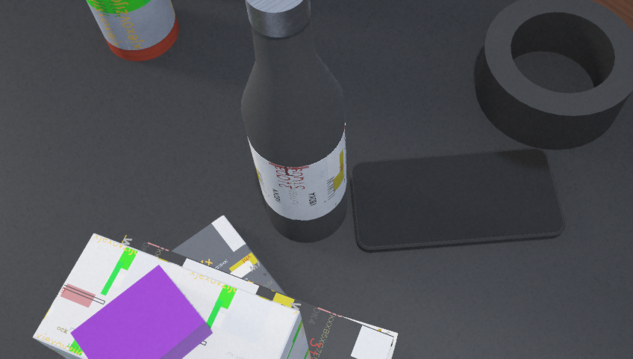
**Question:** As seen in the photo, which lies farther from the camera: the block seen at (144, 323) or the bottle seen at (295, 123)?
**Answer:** the bottle

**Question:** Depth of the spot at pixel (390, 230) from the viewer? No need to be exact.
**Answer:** 497 mm

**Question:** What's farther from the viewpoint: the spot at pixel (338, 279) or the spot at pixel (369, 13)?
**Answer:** the spot at pixel (369, 13)

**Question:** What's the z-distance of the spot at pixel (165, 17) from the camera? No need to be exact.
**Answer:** 570 mm

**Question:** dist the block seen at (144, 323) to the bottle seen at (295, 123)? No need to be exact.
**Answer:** 137 mm

